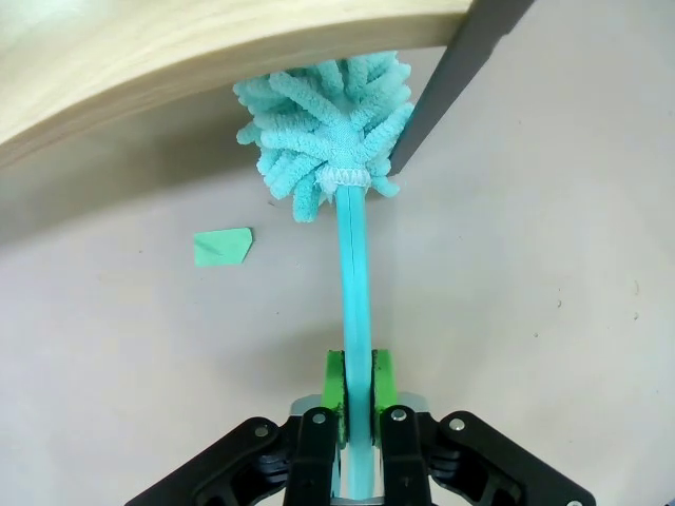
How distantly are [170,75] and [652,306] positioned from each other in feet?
1.116

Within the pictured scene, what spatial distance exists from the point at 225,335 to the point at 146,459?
4.89 inches

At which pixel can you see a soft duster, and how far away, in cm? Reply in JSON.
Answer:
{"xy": [321, 116], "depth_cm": 13.0}

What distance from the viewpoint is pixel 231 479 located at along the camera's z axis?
0.284 ft

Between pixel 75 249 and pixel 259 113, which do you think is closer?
pixel 259 113

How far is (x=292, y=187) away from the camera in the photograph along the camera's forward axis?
14.2cm

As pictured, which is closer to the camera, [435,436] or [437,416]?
[435,436]

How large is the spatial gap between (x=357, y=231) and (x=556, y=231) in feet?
0.545

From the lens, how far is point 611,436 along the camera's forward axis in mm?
237

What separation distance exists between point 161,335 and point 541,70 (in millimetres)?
314

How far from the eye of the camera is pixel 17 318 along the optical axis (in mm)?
223

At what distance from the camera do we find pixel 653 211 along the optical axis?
224mm

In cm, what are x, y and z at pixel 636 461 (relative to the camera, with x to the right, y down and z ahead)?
(28.4, 18.9, 24.0)

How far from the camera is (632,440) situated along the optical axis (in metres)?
0.238

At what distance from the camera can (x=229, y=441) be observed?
0.095m

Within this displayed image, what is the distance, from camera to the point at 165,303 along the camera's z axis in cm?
22.4

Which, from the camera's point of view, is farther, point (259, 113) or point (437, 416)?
point (437, 416)

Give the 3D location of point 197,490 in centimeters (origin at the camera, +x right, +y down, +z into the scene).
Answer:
(-3.4, 5.7, 7.8)
